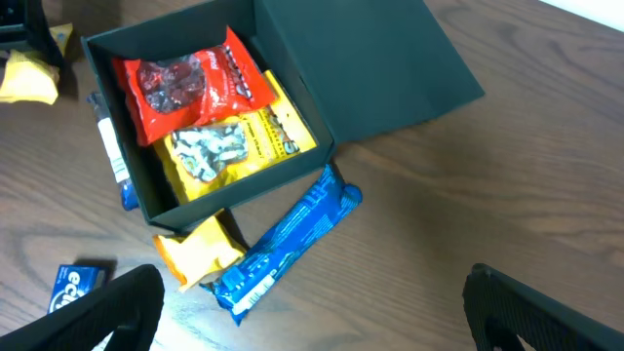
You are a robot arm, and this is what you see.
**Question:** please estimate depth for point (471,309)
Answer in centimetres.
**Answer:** 8.9cm

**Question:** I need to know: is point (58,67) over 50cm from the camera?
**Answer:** no

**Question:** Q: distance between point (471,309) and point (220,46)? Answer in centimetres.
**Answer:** 34.8cm

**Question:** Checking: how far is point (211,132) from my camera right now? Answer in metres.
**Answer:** 0.324m

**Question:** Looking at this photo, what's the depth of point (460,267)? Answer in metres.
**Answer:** 0.355m

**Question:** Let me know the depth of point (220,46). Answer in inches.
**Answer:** 13.8in

